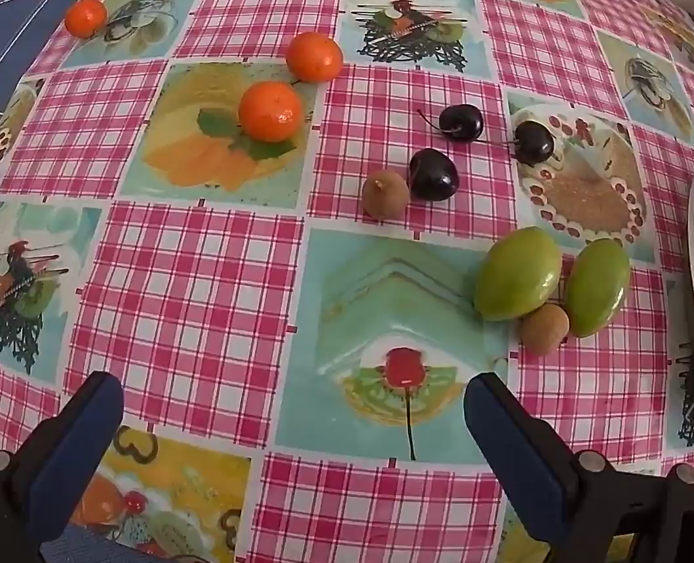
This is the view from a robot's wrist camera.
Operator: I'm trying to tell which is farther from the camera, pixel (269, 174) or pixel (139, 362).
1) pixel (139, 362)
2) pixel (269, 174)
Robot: 2
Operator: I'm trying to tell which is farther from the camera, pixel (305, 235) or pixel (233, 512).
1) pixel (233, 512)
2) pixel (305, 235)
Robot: 2
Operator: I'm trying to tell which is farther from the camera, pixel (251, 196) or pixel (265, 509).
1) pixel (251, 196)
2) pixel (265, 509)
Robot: 1
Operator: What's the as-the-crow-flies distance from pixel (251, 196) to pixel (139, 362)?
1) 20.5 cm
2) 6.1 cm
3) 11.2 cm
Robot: 3
